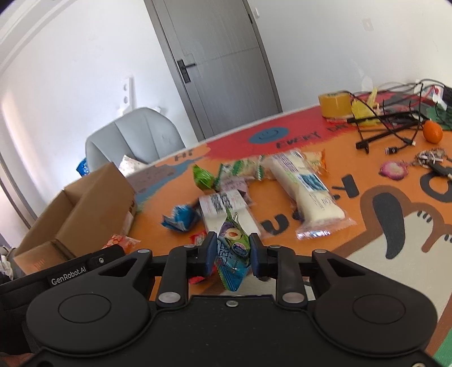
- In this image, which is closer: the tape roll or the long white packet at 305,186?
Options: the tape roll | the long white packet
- the long white packet
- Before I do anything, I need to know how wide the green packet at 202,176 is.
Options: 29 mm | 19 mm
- 29 mm
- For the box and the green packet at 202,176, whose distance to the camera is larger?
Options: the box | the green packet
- the green packet
